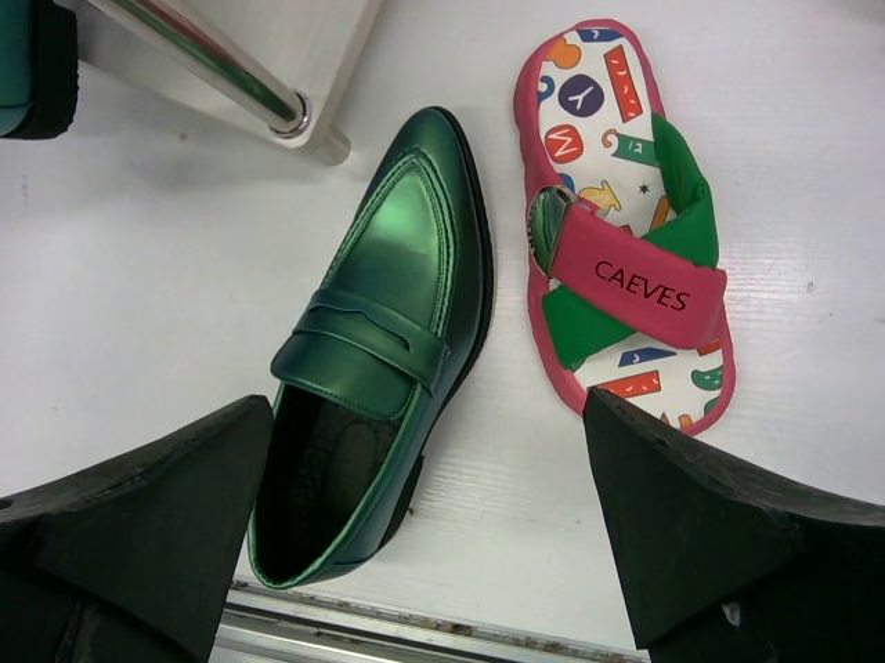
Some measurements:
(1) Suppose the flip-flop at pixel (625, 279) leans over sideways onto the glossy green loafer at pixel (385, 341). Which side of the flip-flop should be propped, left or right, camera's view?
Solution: left
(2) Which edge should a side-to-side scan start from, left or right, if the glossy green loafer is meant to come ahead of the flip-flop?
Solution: left
